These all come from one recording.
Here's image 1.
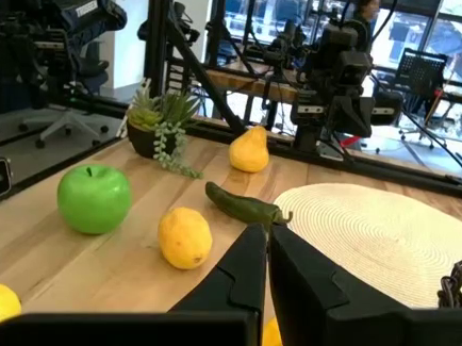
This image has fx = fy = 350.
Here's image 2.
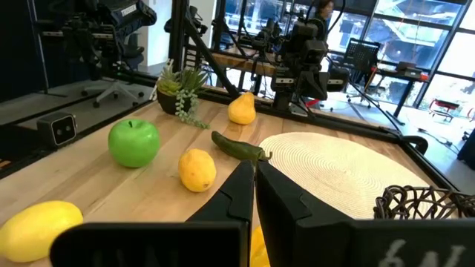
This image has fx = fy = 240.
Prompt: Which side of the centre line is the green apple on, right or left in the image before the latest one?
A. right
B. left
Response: B

